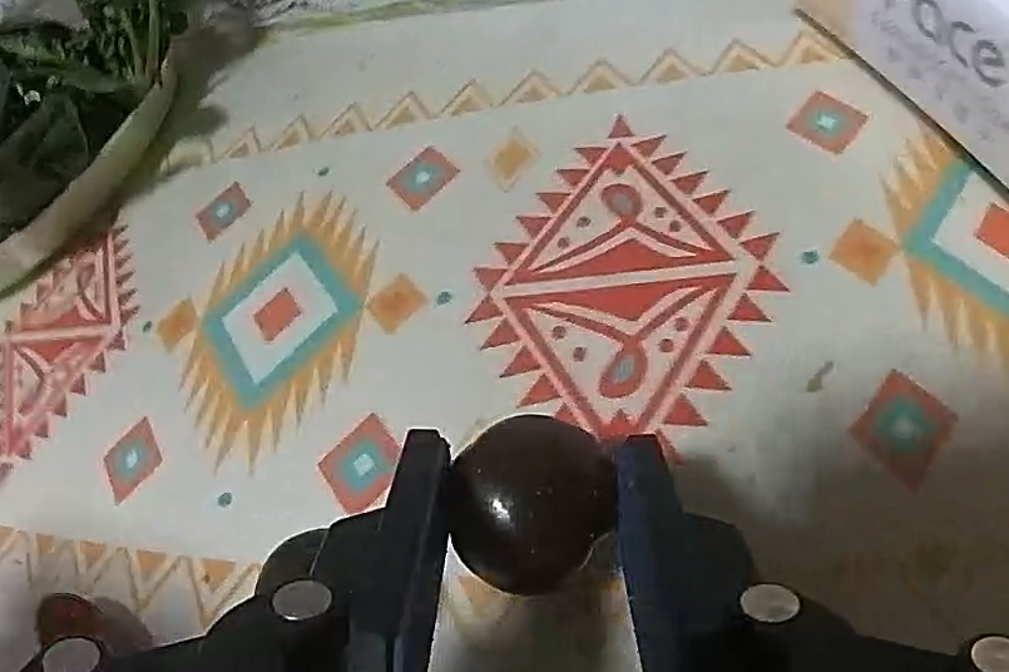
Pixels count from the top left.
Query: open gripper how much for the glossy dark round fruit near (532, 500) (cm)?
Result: 3.1
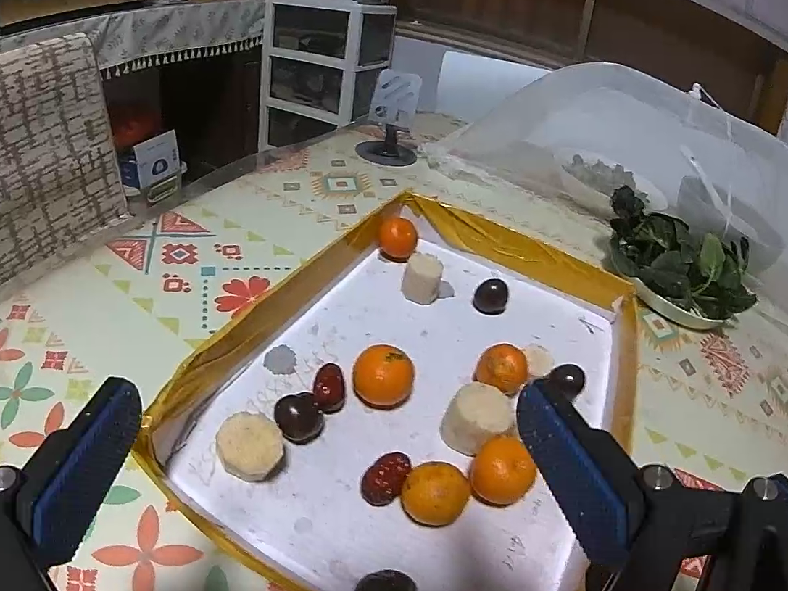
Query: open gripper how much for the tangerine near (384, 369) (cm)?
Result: 3.5
